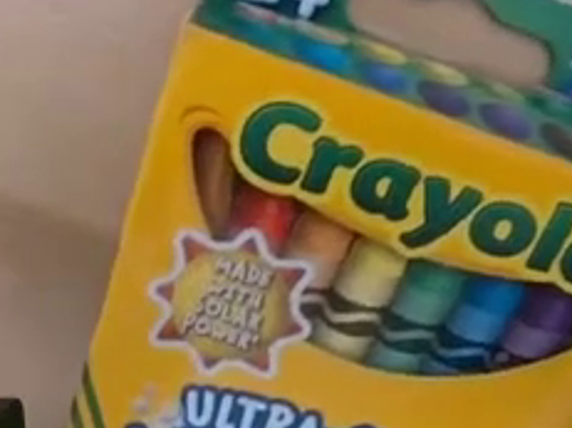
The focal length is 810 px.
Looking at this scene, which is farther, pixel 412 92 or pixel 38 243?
pixel 38 243

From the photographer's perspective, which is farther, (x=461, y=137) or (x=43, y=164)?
(x=43, y=164)

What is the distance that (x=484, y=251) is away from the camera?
97 millimetres

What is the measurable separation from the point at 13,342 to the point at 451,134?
76mm

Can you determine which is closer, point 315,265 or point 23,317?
point 315,265

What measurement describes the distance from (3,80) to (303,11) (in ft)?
0.14

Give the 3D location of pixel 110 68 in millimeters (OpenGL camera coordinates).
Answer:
(-25, 20, -112)

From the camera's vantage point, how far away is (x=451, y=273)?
9.8 cm

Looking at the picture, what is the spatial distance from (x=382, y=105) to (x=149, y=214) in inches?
1.18

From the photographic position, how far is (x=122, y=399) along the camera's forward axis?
101 mm

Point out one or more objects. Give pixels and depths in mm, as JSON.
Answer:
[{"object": "yellow-green crayon box", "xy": [385, 312], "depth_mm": 99}]

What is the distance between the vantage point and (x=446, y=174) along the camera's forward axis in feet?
0.31

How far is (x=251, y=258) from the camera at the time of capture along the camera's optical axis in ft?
0.32

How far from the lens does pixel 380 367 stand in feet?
0.33

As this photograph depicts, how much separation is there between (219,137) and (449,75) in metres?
0.03

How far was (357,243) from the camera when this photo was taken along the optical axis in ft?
0.32

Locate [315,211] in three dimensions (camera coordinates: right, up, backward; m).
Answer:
(0.003, 0.000, -0.095)

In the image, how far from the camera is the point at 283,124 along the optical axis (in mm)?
92
